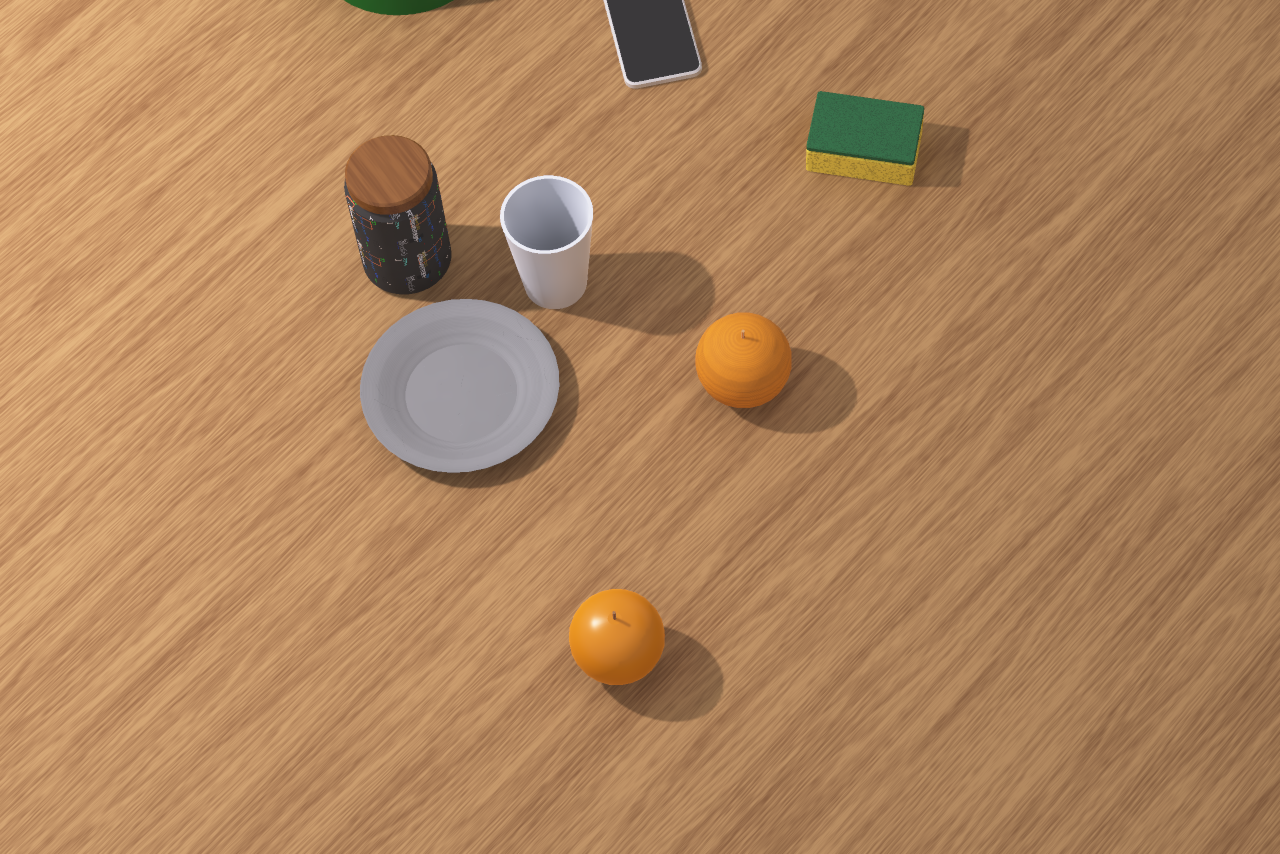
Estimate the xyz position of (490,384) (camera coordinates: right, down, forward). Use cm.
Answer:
(-12.3, -3.5, 220.2)

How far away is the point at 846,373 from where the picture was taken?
86.52 inches

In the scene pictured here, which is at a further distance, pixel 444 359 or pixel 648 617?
pixel 444 359

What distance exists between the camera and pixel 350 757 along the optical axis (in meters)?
2.053

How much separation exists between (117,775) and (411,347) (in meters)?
0.427

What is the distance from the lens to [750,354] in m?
2.129

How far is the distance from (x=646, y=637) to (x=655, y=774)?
105 mm

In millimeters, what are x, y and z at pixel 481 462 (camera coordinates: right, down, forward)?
(-127, 29, 2153)

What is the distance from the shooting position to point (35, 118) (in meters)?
2.358

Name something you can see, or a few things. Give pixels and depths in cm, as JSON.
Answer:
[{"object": "jar", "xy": [397, 214], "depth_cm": 214.8}, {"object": "cup", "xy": [549, 227], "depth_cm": 222.9}]

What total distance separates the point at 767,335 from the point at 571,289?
0.180 meters

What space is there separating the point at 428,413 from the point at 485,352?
73 mm

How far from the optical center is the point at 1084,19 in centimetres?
236.1

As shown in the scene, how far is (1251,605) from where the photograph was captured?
6.831 ft

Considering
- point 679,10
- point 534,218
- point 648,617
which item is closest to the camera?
point 648,617

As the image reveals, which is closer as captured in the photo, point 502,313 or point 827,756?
point 827,756

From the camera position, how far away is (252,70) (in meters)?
2.373

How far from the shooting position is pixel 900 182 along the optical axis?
2.280 metres
